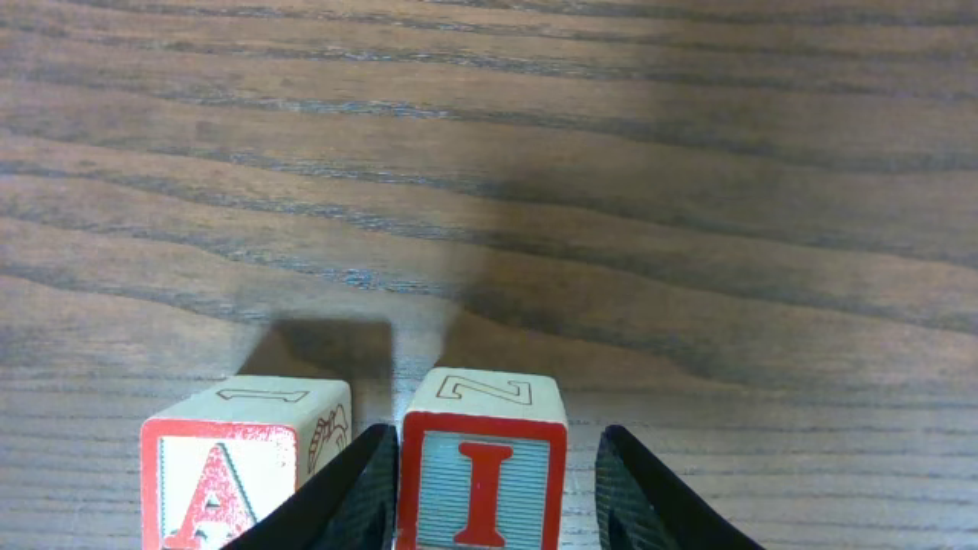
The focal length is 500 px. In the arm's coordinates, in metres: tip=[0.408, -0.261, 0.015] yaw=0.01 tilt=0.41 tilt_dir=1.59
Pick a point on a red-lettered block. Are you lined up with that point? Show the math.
Red-lettered block: pixel (483, 456)
Where the gripper would land: (487, 451)
Error right in the picture ≈ -0.001 m
Error up in the picture ≈ 0.003 m
Picture right, in the arm's axes = (cos(yaw), sin(yaw)) = (cos(0.01), sin(0.01)) = (1.000, 0.010)
Picture up, in the arm's axes = (-sin(yaw), cos(yaw)) = (-0.010, 1.000)
Move = error right × picture right + error up × picture up = -0.001 × (1.000, 0.010) + 0.003 × (-0.010, 1.000) = (-0.001, 0.003) m
Target = tip + move = (0.408, -0.261) + (-0.001, 0.003) = (0.407, -0.258) m
Distance to move = √((-0.001)² + 0.003²) = 0.003 m
Lined up (within 0.02 m)? 0.003 < 0.02, so yes
